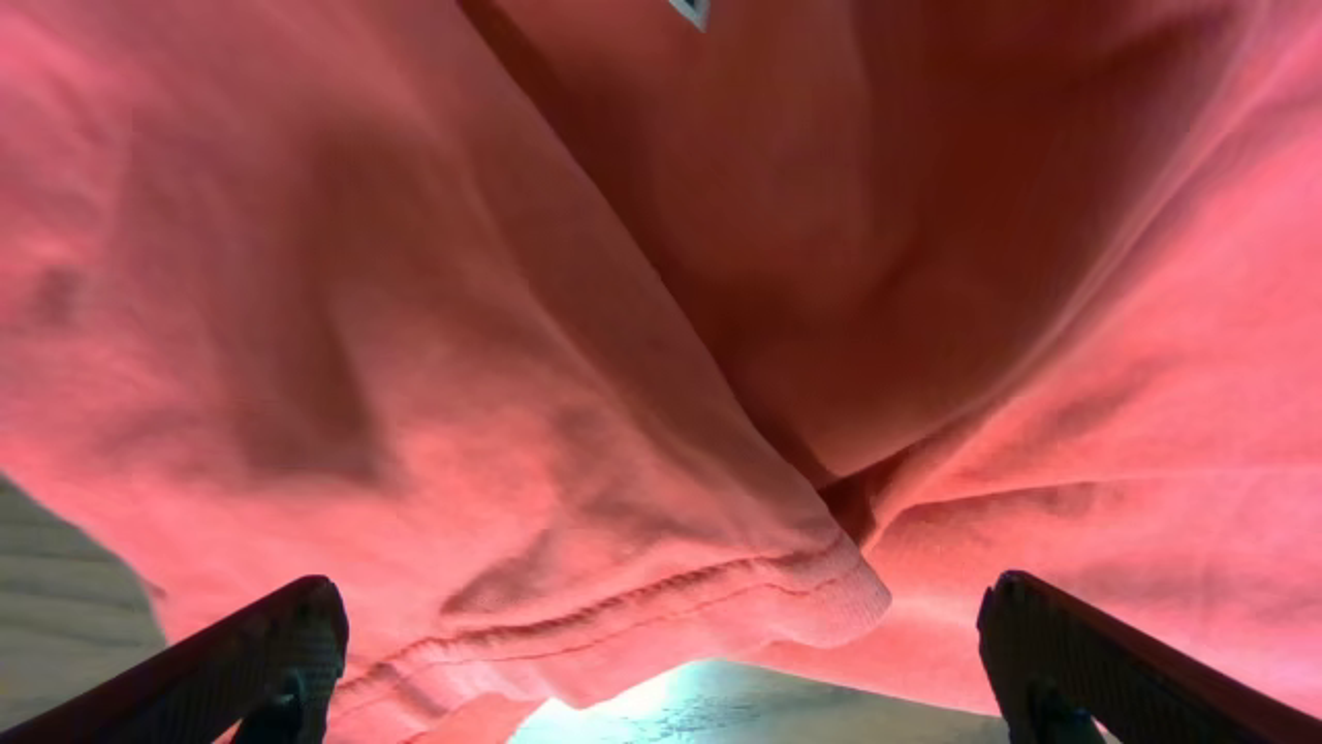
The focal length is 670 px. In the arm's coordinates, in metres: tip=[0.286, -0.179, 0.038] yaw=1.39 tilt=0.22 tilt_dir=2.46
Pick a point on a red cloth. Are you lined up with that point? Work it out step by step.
Red cloth: at (416, 234)
Where the gripper would land: (642, 499)
Offset right in the image ≈ -0.037 m
Offset up in the image ≈ 0.050 m
Image right, in the arm's axes = (cos(yaw), sin(yaw)) = (cos(1.39), sin(1.39)) = (0.180, 0.984)
Image up, in the arm's axes = (-sin(yaw), cos(yaw)) = (-0.984, 0.180)
Move = offset right × image right + offset up × image up = -0.037 × (0.180, 0.984) + 0.050 × (-0.984, 0.180) = (-0.056, -0.027) m
Goal = tip + move = (0.286, -0.179) + (-0.056, -0.027) = (0.230, -0.206) m
Length of the move = √((-0.056)² + (-0.027)²) = 0.062 m
Lined up (within 0.02 m)? 0.062 ≥ 0.02, so no
